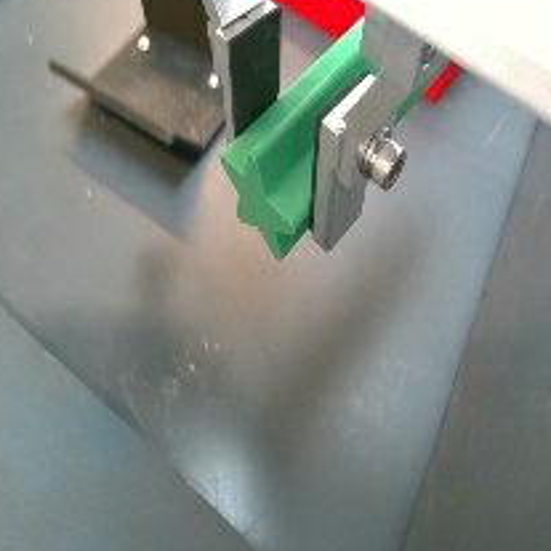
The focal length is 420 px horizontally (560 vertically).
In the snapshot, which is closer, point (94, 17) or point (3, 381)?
point (3, 381)

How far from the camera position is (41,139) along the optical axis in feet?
1.06

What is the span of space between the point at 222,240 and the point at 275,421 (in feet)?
0.33

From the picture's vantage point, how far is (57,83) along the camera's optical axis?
35.0 centimetres

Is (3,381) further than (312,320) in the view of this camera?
No

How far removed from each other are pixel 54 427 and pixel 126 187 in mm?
144

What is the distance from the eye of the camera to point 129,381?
24.0cm

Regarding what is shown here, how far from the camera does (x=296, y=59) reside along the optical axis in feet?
1.17

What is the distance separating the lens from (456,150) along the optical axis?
0.31m

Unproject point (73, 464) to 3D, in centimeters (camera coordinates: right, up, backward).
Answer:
(-9.2, -6.4, -18.9)

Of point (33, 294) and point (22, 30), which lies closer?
point (33, 294)

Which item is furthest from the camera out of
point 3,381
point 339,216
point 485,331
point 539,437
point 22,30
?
point 22,30

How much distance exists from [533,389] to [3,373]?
0.26m

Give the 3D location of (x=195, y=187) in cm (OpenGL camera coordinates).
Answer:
(-5.8, 4.8, -29.9)

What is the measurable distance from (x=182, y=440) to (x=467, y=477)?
0.468 feet

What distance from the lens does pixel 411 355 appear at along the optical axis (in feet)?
0.80

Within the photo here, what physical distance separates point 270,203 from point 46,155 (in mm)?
254

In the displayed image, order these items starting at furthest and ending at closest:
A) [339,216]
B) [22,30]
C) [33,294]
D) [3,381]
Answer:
[22,30], [33,294], [3,381], [339,216]

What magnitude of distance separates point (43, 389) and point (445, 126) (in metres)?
0.30

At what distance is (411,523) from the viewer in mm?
208

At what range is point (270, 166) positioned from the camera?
0.452ft

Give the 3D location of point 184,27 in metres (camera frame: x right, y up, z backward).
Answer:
(-0.077, 0.159, -0.349)

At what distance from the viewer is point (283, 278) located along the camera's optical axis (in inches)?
10.50
